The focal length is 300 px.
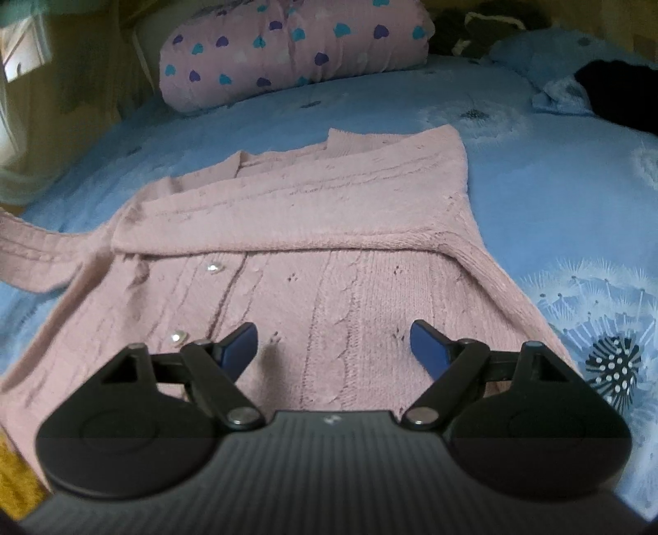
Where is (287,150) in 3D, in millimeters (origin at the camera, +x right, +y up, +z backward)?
(-63, 140, -404)

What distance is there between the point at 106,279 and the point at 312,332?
0.251 metres

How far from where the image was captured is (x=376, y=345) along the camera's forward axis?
0.155 metres

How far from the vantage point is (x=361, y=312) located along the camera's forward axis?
0.175m

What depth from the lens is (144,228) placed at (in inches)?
11.32

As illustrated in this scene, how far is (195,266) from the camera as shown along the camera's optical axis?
0.813ft

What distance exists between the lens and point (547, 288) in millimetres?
158

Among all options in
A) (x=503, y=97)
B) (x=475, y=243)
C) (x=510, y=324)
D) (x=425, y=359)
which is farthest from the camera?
(x=503, y=97)

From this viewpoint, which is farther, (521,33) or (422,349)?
(521,33)

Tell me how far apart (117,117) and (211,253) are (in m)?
1.512

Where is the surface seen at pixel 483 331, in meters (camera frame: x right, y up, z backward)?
(0.080, -0.042, -0.145)

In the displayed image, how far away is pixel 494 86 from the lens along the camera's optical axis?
1.700ft

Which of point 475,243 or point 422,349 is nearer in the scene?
point 422,349

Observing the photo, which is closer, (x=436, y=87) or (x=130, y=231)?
(x=130, y=231)

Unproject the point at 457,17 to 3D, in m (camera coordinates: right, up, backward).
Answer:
(0.487, 0.917, -0.860)

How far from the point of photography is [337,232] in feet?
0.764

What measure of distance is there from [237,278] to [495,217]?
20.7cm

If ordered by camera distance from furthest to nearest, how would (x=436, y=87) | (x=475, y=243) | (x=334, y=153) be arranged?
(x=436, y=87), (x=334, y=153), (x=475, y=243)

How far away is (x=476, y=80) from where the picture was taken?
22.53 inches

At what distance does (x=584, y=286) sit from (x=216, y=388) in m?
0.210

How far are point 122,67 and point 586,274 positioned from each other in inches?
73.43

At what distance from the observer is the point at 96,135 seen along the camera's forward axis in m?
1.051

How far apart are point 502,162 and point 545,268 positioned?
6.29 inches
